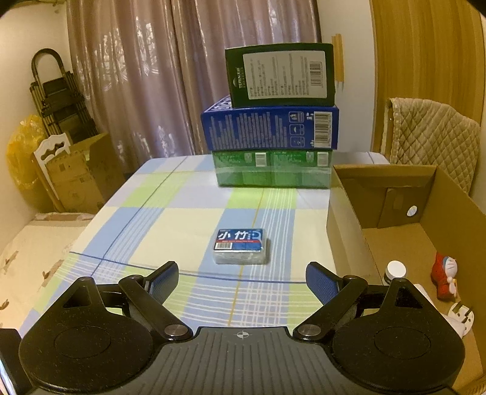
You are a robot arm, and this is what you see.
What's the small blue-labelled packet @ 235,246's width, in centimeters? 8.1 centimeters
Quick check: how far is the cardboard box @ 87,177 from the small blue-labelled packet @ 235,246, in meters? 1.048 meters
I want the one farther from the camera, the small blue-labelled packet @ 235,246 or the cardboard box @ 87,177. The cardboard box
